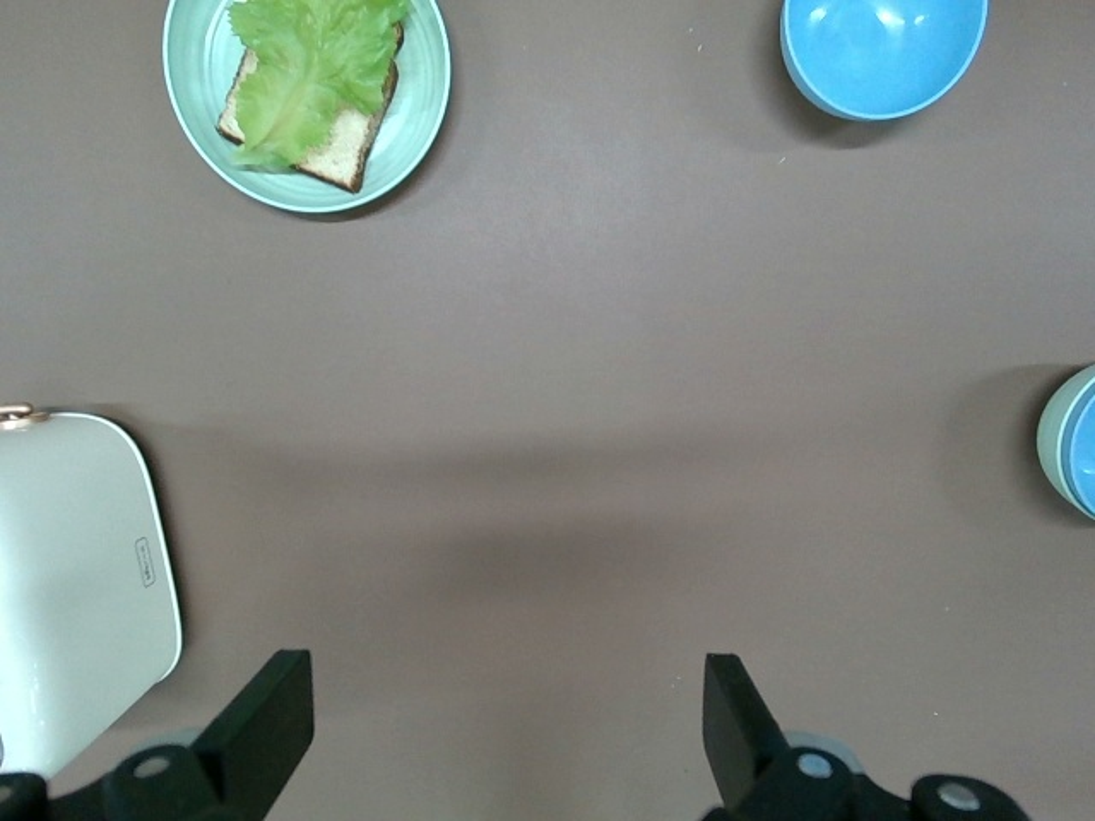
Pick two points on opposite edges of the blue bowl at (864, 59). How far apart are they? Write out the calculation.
True span ~ 12.2 cm
Edge pixels: (784, 60), (970, 60)
Span in the image = 970 - 784 = 186 px
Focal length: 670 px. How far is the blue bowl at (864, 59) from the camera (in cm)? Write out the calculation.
Depth = focal length * true span / span in the image = 670 * 12.2 / 186 = 43.9 cm
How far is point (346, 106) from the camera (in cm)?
46.7
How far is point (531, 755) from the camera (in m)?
0.58
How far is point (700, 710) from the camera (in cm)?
57.0
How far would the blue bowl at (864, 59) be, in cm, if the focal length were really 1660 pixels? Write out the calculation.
Depth = focal length * true span / span in the image = 1660 * 12.2 / 186 = 108.9 cm
